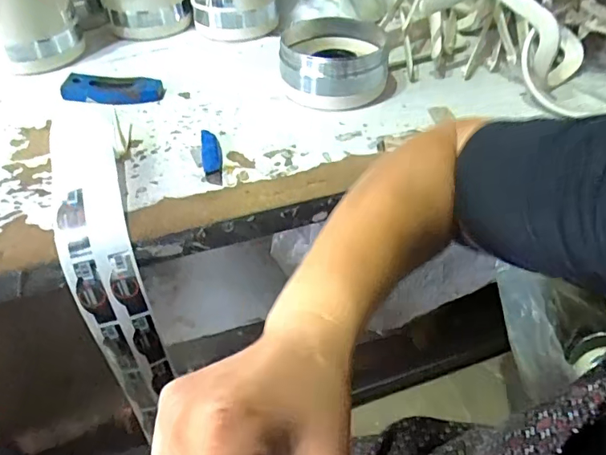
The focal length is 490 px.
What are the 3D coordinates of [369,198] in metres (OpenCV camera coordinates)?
(0.044, -0.019, 0.324)

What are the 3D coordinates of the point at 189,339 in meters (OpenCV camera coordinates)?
(-0.230, 0.226, 0.996)

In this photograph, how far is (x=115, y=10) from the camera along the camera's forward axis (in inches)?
33.24

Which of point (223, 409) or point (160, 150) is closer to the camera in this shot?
point (223, 409)

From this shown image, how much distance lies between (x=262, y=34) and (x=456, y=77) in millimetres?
342

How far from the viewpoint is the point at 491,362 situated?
990mm

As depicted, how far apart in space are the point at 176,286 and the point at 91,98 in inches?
18.71

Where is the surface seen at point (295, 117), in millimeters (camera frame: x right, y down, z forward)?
(-10, -147, 652)

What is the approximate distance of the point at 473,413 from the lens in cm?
97.8

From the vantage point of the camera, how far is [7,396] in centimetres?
112.5

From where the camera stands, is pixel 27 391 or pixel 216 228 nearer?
pixel 216 228

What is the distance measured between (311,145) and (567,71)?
42.8 cm

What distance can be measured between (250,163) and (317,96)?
14.9 cm

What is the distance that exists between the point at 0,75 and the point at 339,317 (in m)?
0.79

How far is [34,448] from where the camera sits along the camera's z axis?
0.86 m

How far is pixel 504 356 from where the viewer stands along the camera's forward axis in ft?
3.26

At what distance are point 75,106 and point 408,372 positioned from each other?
749mm

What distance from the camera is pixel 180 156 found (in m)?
0.61

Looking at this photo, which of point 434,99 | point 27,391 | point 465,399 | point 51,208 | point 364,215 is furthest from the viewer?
point 27,391

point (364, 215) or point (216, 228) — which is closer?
point (364, 215)

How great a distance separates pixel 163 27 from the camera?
0.89m

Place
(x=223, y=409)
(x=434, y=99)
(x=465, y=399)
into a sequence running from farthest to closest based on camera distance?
(x=465, y=399)
(x=434, y=99)
(x=223, y=409)

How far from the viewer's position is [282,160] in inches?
23.57
